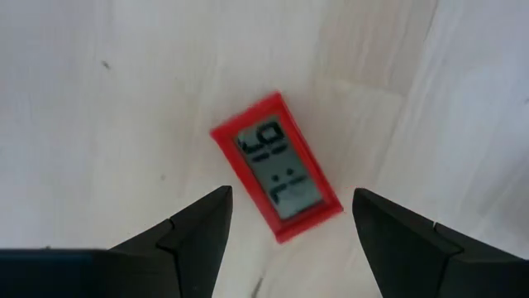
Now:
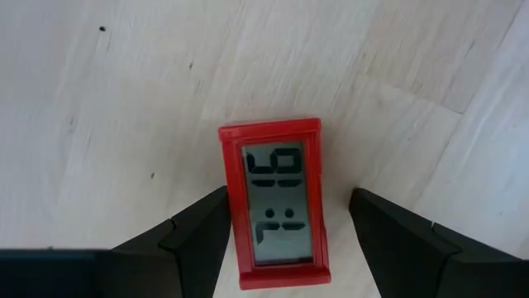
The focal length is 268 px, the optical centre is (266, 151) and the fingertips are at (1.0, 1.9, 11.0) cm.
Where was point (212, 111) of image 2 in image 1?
[205, 116]
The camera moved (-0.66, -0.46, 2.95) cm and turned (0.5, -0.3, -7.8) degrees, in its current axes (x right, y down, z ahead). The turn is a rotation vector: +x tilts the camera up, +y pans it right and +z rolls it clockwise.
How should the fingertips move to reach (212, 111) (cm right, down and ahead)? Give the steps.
Same point in image 1: (205, 116)
Lens distortion: small
Without the rotation = (205, 116) rotated by (-0.5, 0.3, 7.8) degrees = (212, 111)
Disparity in x = 212 - 212 = 0 px, too small to triangulate
Depth ≈ 9.1 cm
Right of the camera = (x - centre x) · depth / focal length = (212 - 266) · 9.1 / 268 = -1.8 cm
Down from the camera = (y - centre y) · depth / focal length = (111 - 151) · 9.1 / 268 = -1.4 cm
Offset = (right, down, depth) - fingertips = (-1.8, -1.4, 9.1) - (1.0, 1.9, 11.0) = (-2.8, -3.3, -1.9) cm
If I closed now, would that point be between the fingertips? no
